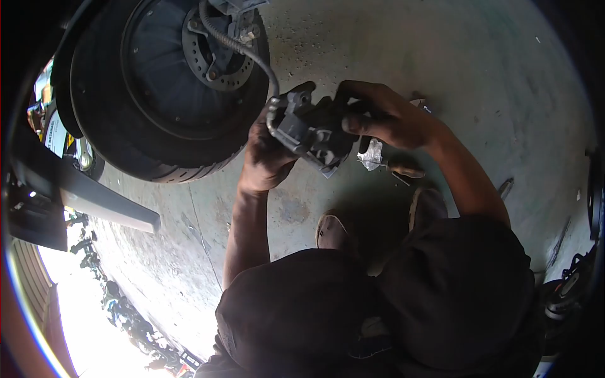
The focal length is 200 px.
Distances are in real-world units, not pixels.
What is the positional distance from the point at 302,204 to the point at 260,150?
31.0 cm

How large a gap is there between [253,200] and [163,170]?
13.6cm

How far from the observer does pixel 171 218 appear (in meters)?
0.748

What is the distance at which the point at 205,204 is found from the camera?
64.2cm

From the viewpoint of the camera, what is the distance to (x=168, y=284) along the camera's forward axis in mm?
986

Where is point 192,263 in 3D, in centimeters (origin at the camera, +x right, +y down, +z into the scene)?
(-54.3, 33.0, 78.4)

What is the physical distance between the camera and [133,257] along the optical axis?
1.144 metres

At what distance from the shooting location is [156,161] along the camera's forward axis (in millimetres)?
189

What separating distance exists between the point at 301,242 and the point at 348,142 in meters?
0.401

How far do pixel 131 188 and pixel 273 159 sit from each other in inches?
46.53

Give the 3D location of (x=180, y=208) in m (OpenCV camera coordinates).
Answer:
(-0.524, 0.055, 0.699)

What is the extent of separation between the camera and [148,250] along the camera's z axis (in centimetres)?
95.1

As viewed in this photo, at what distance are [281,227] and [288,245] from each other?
58mm

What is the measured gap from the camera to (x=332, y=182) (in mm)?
488

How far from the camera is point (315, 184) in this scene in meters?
0.501

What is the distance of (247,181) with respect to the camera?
0.250 meters

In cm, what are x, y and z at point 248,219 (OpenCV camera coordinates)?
(-8.5, 3.6, 28.0)
